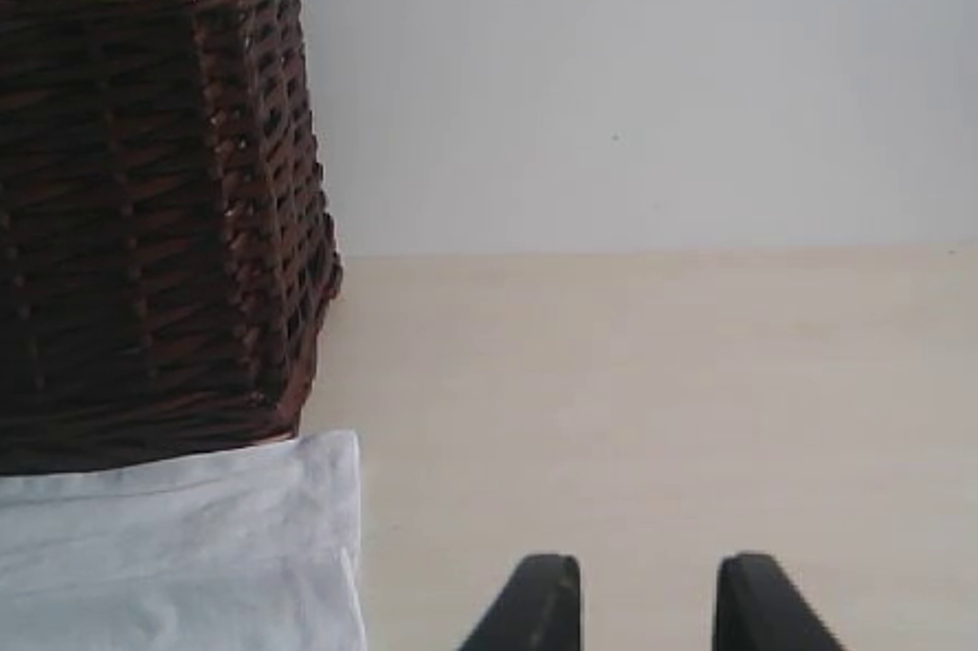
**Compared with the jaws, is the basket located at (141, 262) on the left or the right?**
From what I can see, left.

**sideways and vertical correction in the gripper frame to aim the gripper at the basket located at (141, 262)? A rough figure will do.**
Shift 20 centimeters left and 6 centimeters down.

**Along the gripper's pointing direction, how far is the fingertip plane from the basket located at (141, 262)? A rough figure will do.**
Estimated 34 centimeters.

